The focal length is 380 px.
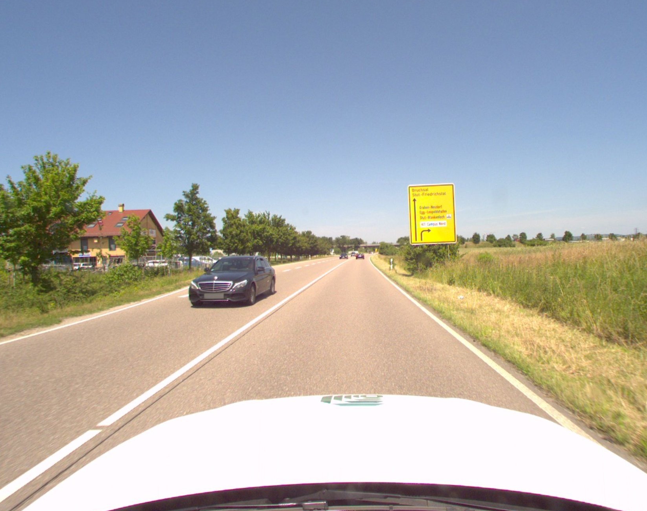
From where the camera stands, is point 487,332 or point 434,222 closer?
point 487,332

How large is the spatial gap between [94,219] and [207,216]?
62.5 ft

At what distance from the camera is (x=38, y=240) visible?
16.4m

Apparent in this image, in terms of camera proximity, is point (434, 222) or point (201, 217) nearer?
point (434, 222)

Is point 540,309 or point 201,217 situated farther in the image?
point 201,217

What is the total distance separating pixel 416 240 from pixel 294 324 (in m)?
15.8

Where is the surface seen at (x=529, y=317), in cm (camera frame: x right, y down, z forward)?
(438, 130, 785)

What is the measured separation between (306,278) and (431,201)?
8709mm

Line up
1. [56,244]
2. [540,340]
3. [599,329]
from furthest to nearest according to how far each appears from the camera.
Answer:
[56,244], [599,329], [540,340]

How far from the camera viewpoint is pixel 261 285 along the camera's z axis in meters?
12.6

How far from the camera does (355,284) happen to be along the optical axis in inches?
698

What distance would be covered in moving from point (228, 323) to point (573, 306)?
705 centimetres

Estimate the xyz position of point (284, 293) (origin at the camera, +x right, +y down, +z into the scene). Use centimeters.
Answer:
(-141, 139, 1450)

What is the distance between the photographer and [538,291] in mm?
8797

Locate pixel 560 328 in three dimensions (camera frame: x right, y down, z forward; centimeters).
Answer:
(436, 132, 675)

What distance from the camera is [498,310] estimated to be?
8.94 meters

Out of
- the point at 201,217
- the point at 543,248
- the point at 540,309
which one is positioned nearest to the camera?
the point at 540,309

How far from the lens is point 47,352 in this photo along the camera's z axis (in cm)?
634

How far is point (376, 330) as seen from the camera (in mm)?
7343

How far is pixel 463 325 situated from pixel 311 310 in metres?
4.10

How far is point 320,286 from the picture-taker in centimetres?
1686

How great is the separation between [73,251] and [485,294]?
1709 cm

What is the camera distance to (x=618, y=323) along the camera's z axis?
5.96 meters
